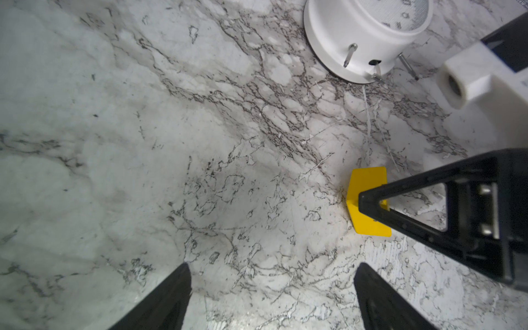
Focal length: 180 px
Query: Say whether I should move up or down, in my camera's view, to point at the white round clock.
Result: up
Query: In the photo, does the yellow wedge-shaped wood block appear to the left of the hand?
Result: no
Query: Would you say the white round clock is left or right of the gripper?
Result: right
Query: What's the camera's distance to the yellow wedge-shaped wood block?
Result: roughly 15.8 cm
